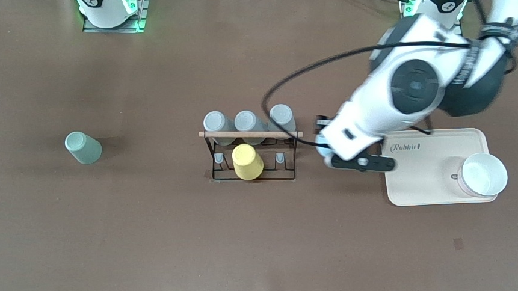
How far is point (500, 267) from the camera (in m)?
1.026
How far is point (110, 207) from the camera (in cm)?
108.1
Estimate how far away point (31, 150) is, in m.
1.138
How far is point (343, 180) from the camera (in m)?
1.105
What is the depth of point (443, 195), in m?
1.088
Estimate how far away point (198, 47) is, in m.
1.250
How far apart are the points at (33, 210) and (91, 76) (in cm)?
43.3
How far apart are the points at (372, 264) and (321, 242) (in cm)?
14.2
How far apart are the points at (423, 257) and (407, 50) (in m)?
0.684
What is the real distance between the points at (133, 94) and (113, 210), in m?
0.360
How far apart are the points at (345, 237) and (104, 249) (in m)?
0.641
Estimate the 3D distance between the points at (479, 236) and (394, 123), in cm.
70.1
